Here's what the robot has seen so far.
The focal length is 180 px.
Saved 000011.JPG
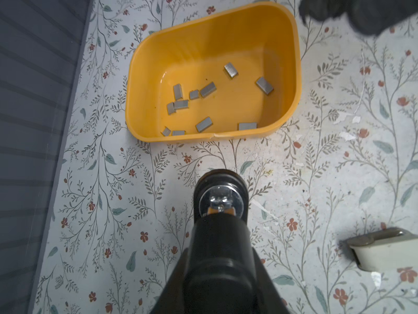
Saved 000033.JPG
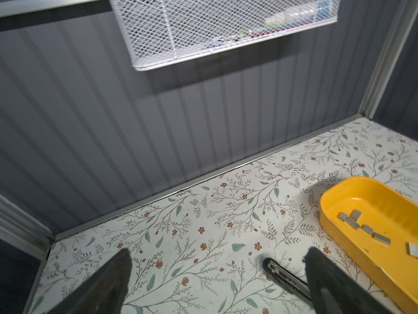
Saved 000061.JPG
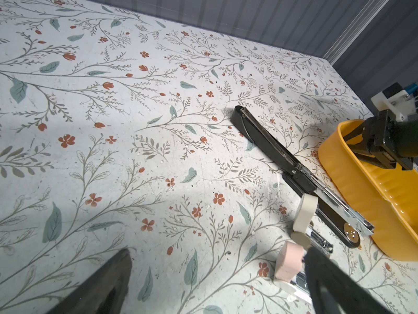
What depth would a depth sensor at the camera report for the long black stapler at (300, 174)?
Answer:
It's about 278 millimeters away.
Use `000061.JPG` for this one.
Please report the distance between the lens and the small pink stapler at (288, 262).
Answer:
Somewhere near 160 millimeters.
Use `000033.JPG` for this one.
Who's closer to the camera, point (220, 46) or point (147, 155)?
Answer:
Pretty sure it's point (220, 46).
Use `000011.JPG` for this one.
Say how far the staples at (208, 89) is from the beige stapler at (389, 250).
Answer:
roughly 294 millimeters
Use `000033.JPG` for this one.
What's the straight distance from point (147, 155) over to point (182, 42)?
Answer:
Estimated: 316 millimeters.
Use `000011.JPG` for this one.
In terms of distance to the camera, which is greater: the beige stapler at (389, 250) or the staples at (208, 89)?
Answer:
I think the staples.
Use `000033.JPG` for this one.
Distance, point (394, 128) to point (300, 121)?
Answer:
Roughly 360 millimeters in a straight line.
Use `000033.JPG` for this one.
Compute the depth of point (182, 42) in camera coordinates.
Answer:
Depth: 277 millimeters.
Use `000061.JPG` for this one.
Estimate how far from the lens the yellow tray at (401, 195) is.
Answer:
Its depth is about 343 millimeters.
